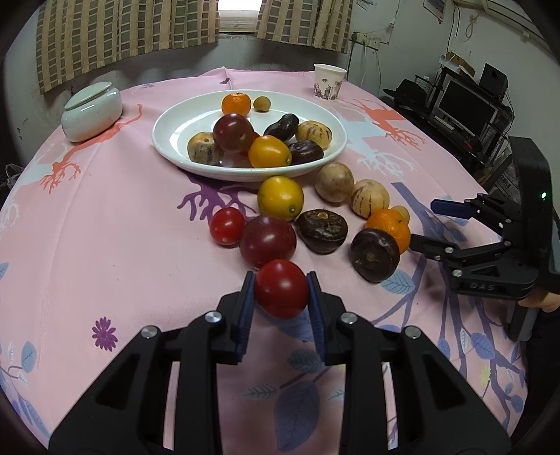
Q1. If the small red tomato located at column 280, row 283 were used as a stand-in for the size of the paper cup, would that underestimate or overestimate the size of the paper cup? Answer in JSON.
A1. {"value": "underestimate"}

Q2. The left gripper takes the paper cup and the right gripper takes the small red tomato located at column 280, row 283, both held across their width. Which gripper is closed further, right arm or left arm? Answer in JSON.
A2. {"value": "right arm"}

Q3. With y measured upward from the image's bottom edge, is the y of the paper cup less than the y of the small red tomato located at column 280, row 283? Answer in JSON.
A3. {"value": "no"}

